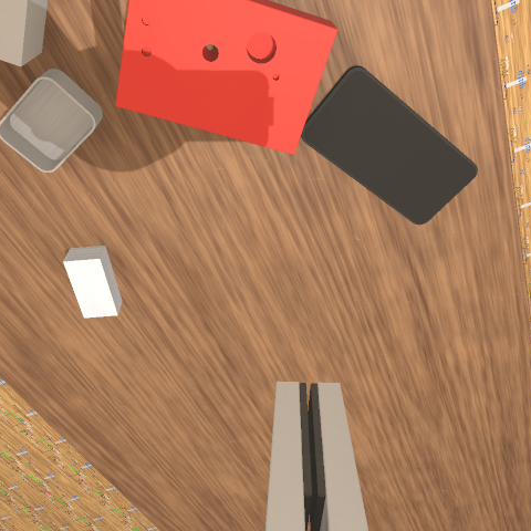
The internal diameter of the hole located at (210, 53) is 1.2cm.
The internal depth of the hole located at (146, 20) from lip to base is 0.3cm.
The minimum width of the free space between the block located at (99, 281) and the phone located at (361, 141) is 21.1cm.
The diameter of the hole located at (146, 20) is 0.6cm.
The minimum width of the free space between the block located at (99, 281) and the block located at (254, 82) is 14.8cm.
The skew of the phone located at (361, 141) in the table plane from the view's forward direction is 50°.
